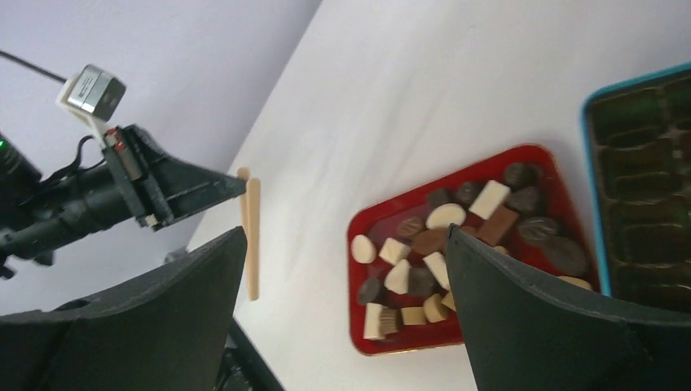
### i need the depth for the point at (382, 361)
Roughly 0.361 metres from the viewpoint.

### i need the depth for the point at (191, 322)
Roughly 0.097 metres from the viewpoint.

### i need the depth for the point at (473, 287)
Roughly 0.116 metres from the viewpoint.

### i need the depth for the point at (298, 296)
Roughly 0.478 metres from the viewpoint.

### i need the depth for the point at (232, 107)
Roughly 0.806 metres from the viewpoint.

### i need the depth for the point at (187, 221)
Roughly 0.821 metres from the viewpoint.

